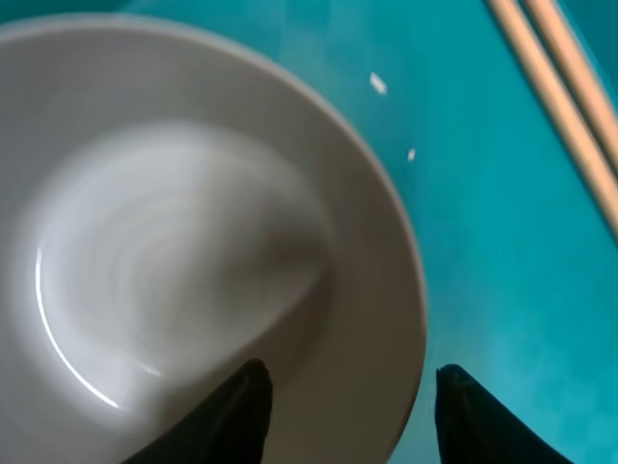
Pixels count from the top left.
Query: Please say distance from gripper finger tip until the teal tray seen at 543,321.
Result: 0.084 metres.
